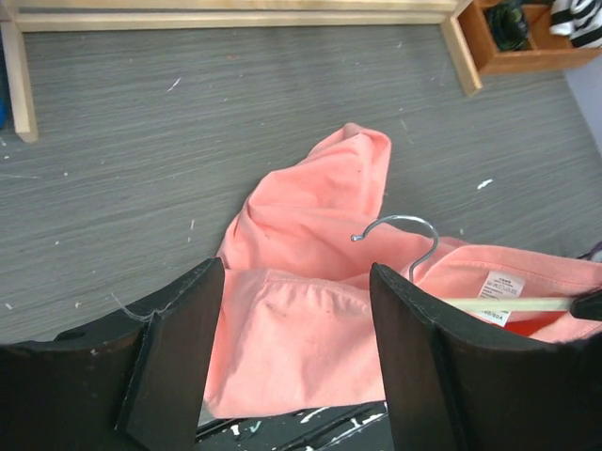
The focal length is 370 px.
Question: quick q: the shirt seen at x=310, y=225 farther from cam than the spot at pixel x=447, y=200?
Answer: no

